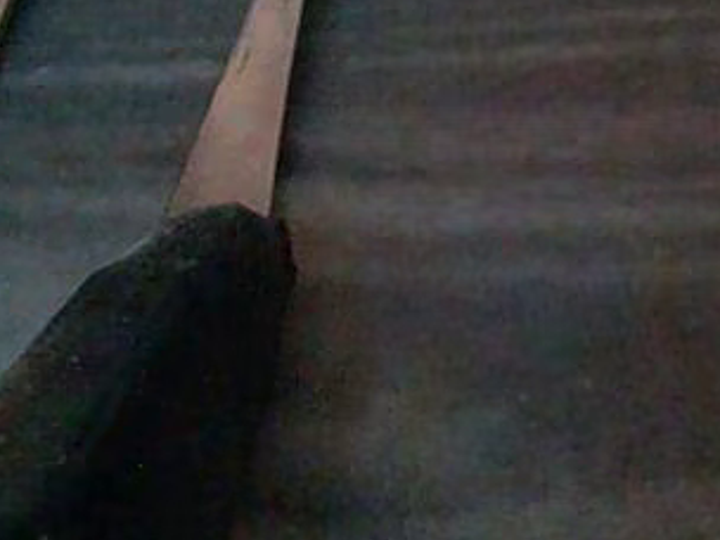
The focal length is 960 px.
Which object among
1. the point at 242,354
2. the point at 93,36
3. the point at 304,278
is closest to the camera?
the point at 242,354

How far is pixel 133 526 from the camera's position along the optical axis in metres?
0.07

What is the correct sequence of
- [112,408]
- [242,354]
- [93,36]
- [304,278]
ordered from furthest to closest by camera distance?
1. [93,36]
2. [304,278]
3. [242,354]
4. [112,408]

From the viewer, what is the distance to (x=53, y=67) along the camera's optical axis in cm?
13.4

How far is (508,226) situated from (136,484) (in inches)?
2.10

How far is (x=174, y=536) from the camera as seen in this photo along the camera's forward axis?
0.248ft

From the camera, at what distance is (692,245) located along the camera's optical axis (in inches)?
4.01

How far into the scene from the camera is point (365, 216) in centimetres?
11.2

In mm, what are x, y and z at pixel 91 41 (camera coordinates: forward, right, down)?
(135, -36, -32)

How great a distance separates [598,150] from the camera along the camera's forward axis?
10.9cm

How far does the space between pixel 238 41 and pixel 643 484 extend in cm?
7.4

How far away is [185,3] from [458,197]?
51 millimetres

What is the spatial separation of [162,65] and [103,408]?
0.07m

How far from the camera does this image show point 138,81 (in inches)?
5.10

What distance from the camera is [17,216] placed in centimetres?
12.5

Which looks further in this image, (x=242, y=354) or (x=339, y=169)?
(x=339, y=169)

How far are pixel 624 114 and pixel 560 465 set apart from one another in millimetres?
42

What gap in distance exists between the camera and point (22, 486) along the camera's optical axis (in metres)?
0.06

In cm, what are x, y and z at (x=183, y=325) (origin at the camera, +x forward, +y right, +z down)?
(7.9, -1.4, 0.4)

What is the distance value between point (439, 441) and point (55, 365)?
1.63 inches

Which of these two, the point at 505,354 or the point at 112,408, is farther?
the point at 505,354

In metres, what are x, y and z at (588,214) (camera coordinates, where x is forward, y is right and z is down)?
(0.106, 0.026, -0.006)
